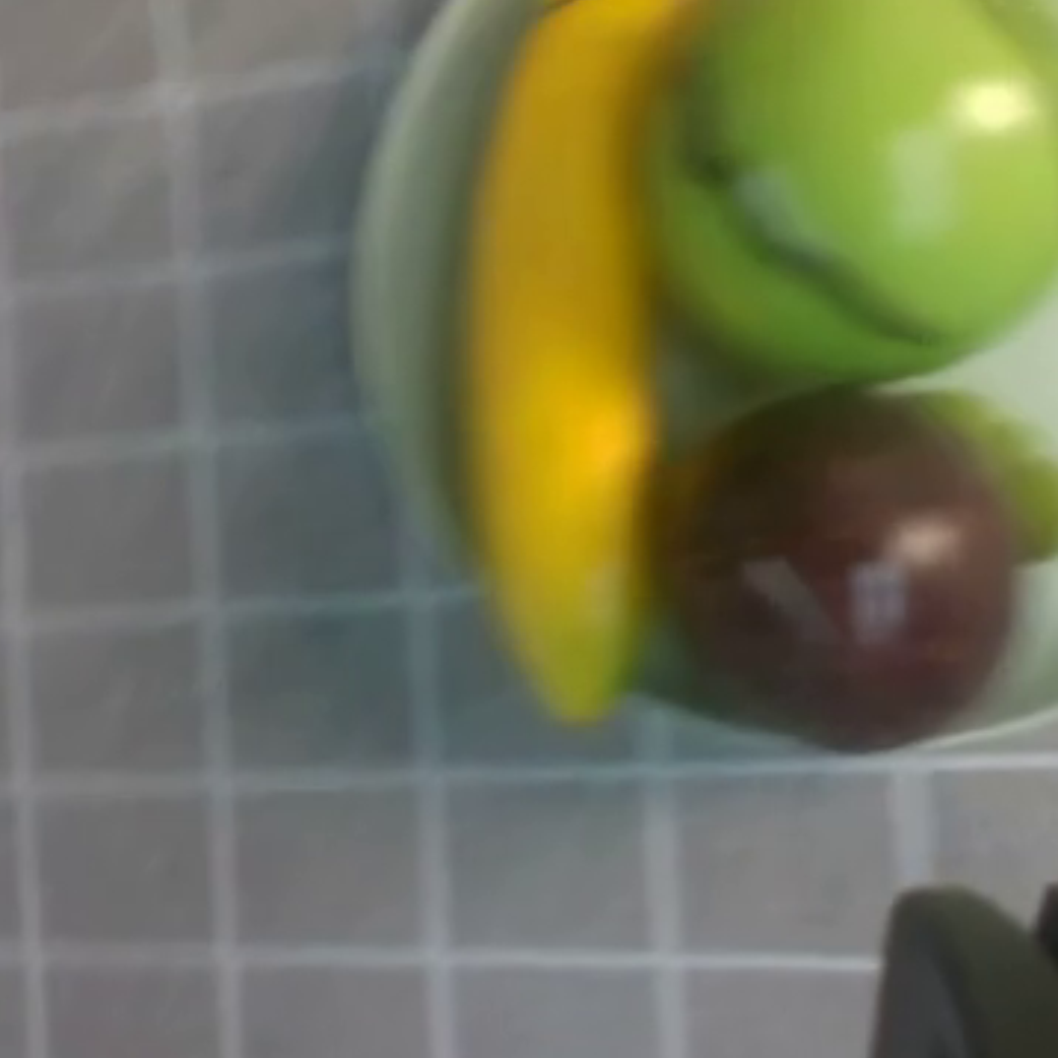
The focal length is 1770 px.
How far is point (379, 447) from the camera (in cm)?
39.5
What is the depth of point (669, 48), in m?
0.33
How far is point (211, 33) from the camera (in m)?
0.41
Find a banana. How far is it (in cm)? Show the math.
Position in the image: (557, 373)
Opposite edges: (463, 307), (652, 339)
Size in pixels = sqrt((652 - 463)**2 + (339 - 307)**2) = 192 px
Physical size ~ 3.9 cm
Depth = focal length * physical size / size in pixels = 1770 * 3.9 / 192 = 36.0 cm
